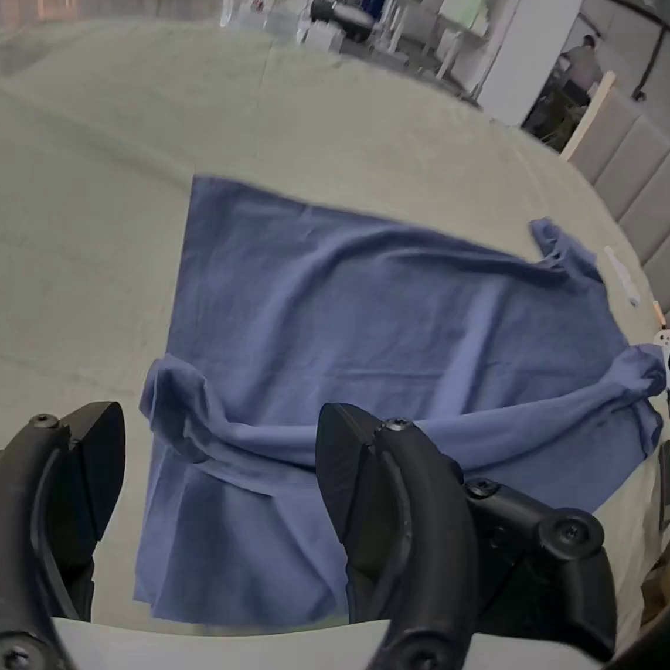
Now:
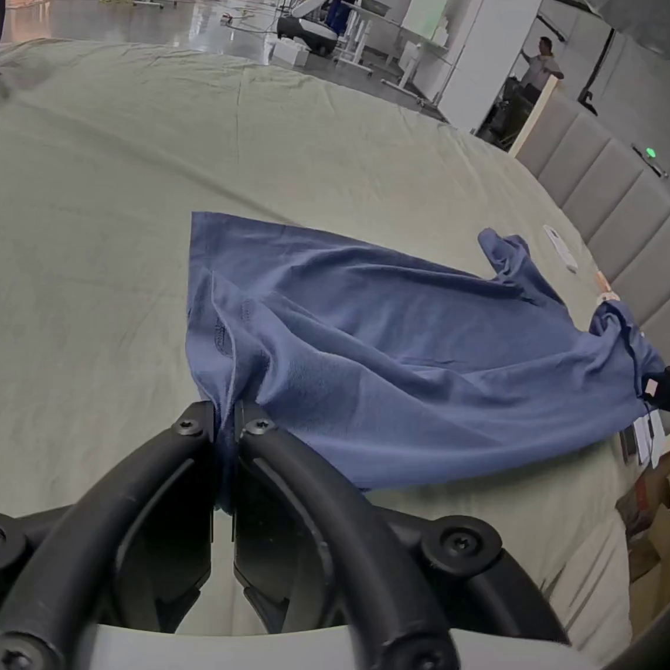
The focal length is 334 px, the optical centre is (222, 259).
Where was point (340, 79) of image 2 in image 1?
[376, 66]
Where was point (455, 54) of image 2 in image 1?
[495, 45]
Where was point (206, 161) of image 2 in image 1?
[208, 160]
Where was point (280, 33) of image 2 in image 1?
[314, 18]
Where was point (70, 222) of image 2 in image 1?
[8, 254]
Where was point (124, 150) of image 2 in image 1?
[100, 147]
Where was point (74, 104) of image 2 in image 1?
[56, 89]
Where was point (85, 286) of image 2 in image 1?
[10, 358]
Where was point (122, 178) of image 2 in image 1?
[88, 187]
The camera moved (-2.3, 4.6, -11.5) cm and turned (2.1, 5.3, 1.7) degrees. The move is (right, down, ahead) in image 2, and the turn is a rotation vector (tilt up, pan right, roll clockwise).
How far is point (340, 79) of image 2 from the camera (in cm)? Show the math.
Match in image 1: (376, 66)
Lens distortion: too large to triangulate
Estimated depth ≈ 278.1 cm
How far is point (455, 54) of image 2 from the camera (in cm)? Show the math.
Match in image 1: (495, 45)
Lens distortion: too large to triangulate
Estimated depth ≈ 247.2 cm
